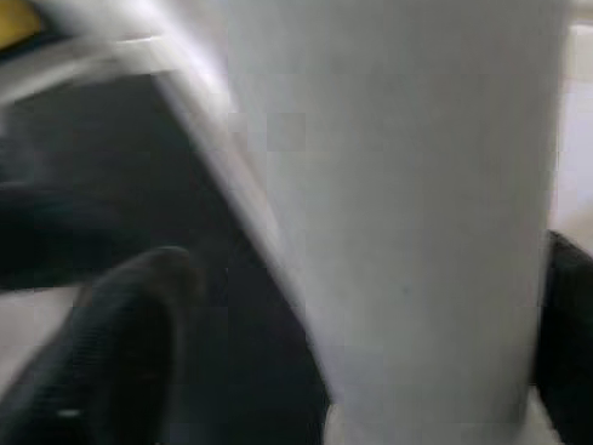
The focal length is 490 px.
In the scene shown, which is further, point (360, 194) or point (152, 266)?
point (152, 266)

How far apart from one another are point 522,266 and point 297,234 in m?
0.028

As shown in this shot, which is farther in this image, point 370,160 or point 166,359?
point 166,359

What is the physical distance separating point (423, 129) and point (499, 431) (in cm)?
5.2

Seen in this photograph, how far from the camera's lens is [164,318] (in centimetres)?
7.6

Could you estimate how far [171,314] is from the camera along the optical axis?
7.8cm

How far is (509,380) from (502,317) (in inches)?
0.60

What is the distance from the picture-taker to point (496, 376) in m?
0.071

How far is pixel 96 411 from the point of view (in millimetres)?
62

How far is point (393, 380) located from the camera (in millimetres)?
71

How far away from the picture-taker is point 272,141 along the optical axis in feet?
0.176

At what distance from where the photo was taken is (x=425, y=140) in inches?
2.01

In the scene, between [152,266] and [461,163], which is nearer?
[461,163]

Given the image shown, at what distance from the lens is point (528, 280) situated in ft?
0.206

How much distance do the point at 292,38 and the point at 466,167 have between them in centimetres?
2.3

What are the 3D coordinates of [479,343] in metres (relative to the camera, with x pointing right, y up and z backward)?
(0.025, -0.016, -0.066)

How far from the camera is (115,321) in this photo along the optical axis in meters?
0.067

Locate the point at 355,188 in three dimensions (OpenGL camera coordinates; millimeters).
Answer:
(7, 4, -55)

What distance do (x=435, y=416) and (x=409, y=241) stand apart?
0.030 m

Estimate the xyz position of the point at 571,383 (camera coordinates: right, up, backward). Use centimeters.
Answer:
(3.7, -2.2, -6.5)

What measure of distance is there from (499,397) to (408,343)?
19mm
